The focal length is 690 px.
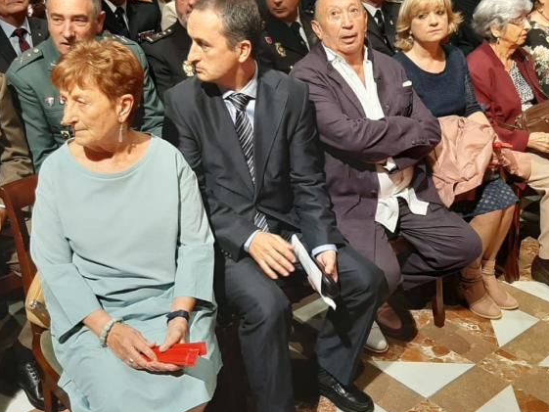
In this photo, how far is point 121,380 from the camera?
216 centimetres

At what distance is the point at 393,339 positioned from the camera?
10.9 feet

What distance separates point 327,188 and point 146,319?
1.05m

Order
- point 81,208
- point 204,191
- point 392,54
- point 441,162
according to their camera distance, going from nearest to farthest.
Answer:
1. point 81,208
2. point 204,191
3. point 441,162
4. point 392,54

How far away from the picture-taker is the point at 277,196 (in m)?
2.77

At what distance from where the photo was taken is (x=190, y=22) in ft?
8.32

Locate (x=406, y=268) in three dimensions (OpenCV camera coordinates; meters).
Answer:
(0.61, 0.29, 3.21)

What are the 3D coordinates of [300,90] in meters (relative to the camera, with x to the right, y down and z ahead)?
(0.11, -0.47, 2.76)

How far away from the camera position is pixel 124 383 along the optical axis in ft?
7.09

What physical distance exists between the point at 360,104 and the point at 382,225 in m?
0.56

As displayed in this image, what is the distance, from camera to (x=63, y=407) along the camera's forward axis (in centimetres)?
291

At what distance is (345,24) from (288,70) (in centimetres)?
104

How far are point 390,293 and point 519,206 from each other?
1.03 meters

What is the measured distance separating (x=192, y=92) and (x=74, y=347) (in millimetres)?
1031

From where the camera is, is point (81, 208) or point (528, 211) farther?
point (528, 211)

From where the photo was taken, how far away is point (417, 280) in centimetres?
321

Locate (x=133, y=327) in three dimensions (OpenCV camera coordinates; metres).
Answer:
(-0.46, 0.39, 2.29)

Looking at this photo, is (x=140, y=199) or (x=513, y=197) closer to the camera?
(x=140, y=199)

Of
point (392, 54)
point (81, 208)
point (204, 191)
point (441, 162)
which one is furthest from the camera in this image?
point (392, 54)

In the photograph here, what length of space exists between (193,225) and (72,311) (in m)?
0.47

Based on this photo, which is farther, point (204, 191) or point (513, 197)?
point (513, 197)

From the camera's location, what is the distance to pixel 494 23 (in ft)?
11.9

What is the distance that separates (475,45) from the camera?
4701mm
